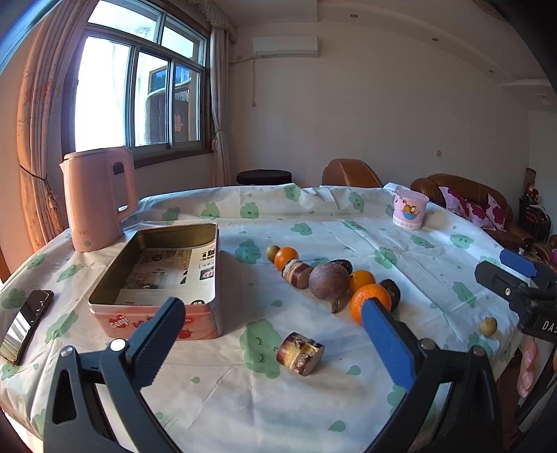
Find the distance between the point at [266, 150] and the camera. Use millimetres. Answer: 2492 millimetres or so.
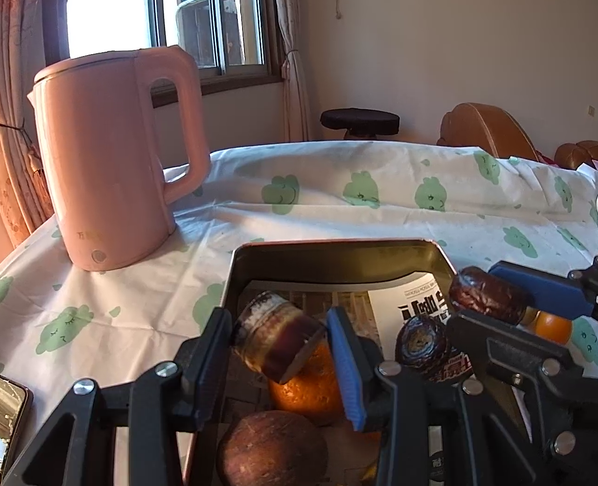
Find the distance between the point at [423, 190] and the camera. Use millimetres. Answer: 331 millimetres or so.
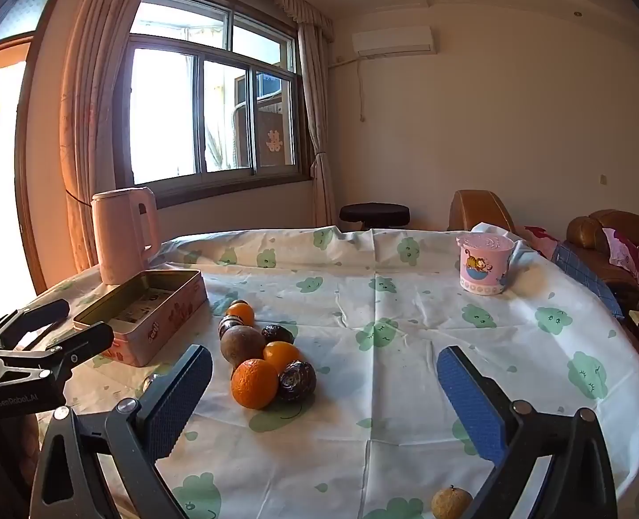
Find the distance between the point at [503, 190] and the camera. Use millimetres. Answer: 1988 millimetres or so.
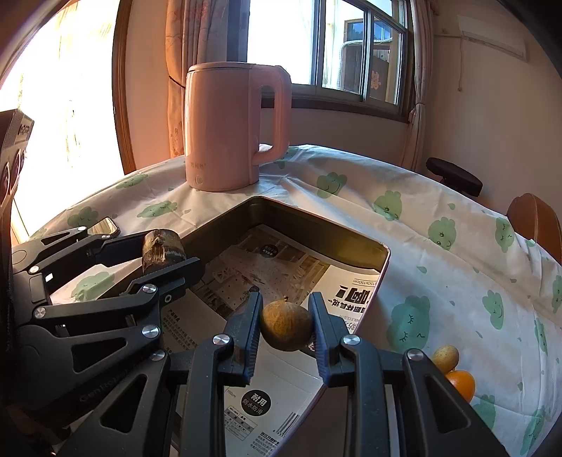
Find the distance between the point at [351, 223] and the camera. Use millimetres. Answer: 267 millimetres or so.
